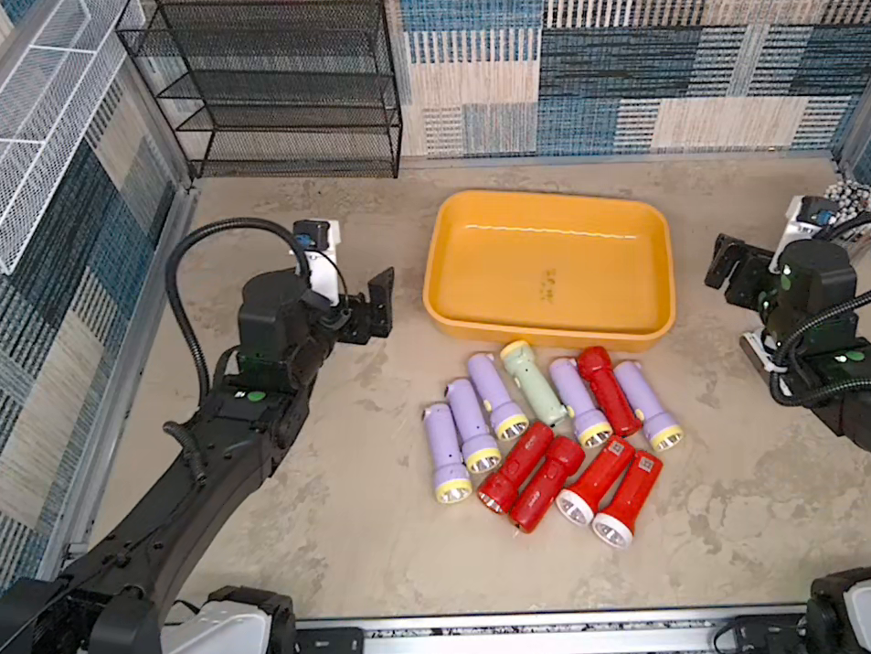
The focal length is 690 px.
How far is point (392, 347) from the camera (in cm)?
100.1
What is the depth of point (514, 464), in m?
0.854
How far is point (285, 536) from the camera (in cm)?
83.9
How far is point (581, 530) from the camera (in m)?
0.827
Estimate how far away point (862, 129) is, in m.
1.191
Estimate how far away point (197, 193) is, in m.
1.216
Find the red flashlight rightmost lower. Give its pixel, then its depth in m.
(613, 524), 0.798 m
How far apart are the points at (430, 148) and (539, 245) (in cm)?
28.3
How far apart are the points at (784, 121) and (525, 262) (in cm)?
54.3
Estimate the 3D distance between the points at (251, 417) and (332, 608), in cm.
33.0
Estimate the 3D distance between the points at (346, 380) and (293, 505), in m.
0.175
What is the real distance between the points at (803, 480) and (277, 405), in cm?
65.6
